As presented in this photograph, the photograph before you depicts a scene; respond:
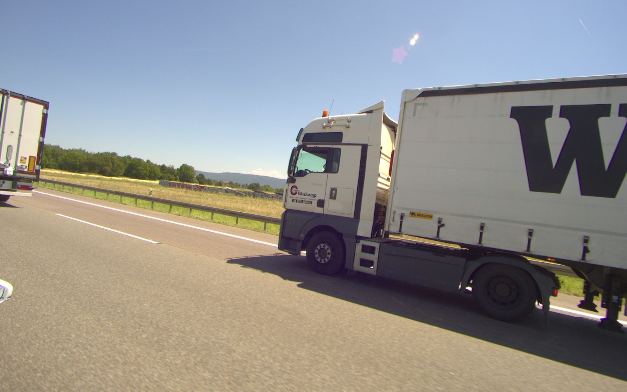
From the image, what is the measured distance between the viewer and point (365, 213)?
6999 millimetres

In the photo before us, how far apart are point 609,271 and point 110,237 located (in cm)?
1071

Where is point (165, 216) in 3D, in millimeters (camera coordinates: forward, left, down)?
(17548, 8132, 598)

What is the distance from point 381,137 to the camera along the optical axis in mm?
6965

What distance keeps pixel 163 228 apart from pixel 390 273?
9.25 meters

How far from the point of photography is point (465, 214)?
586 cm

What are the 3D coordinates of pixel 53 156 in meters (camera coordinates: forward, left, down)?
(11.84, 9.59, -1.72)

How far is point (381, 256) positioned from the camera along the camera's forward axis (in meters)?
6.66

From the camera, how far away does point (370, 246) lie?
685 centimetres

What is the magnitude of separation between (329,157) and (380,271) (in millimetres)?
2716

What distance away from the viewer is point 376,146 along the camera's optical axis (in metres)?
6.97

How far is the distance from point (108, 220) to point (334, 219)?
951 cm

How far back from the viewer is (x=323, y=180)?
7450 millimetres

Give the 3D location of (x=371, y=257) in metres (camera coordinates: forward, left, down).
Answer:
(6.81, -1.18, 1.07)

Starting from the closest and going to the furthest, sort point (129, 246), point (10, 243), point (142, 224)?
1. point (10, 243)
2. point (129, 246)
3. point (142, 224)

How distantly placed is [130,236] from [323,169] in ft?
19.6

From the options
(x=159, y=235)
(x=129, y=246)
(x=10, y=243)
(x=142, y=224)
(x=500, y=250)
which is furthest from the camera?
(x=142, y=224)

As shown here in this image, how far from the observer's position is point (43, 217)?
1092 centimetres

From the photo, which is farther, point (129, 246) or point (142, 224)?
point (142, 224)

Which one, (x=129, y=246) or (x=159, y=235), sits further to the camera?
(x=159, y=235)

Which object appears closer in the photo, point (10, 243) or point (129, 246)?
point (10, 243)

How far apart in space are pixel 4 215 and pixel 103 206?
8.74 m

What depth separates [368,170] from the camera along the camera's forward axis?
23.0 ft
